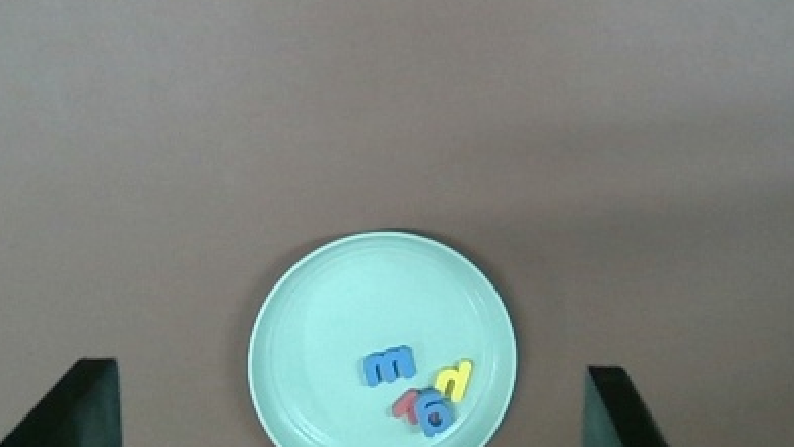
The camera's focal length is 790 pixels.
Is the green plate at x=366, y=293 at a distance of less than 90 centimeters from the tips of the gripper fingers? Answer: Yes
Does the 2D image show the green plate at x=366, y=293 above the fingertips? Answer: Yes
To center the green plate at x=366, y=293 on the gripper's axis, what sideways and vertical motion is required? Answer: Left 1.8 centimeters, down 11.8 centimeters
